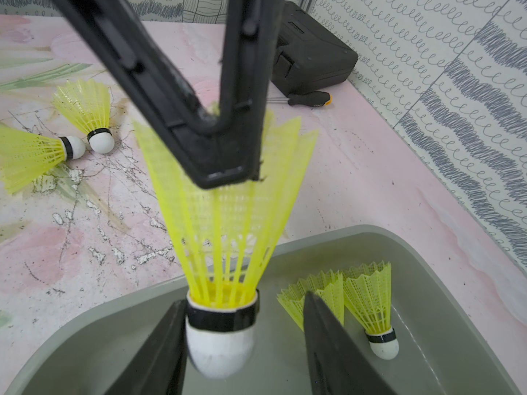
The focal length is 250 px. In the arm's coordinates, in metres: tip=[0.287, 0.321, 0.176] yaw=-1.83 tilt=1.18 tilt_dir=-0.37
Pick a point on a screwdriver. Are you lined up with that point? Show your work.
Screwdriver: pixel (310, 100)
Where the gripper would land if lowered vertically: (245, 311)
Offset right in the image: about 0.157 m
Offset up in the image: about 0.367 m
Image right, in the arm's axes = (cos(yaw), sin(yaw)) = (cos(-1.83), sin(-1.83)) = (-0.256, -0.967)
Image up, in the arm's axes = (-sin(yaw), cos(yaw)) = (0.967, -0.256)
Move = offset right * image right + offset up * image up = 0.157 * (-0.256, -0.967) + 0.367 * (0.967, -0.256) = (0.315, -0.246) m
Target = tip + move = (0.287, 0.321) + (0.315, -0.246) = (0.602, 0.075) m
Distance to move = sqrt(0.315^2 + (-0.246)^2) = 0.400 m
Lined up (within 0.02 m)? 0.400 >= 0.02, so no
